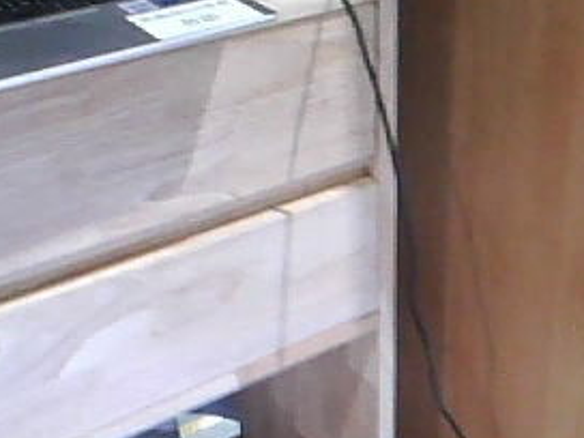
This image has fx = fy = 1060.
Find the depth of point 170,391.
The depth is 86.5 centimeters.
Ranking point 492,361 and point 237,22 by distance from the camera, which comes out farther?
Point 492,361 is the farther one.
What's the length of the vector from point 492,361 to point 170,391?
Somewhere around 32.7 centimeters.
How far back from the lens is point 419,9?
Approximately 101.1 centimeters.
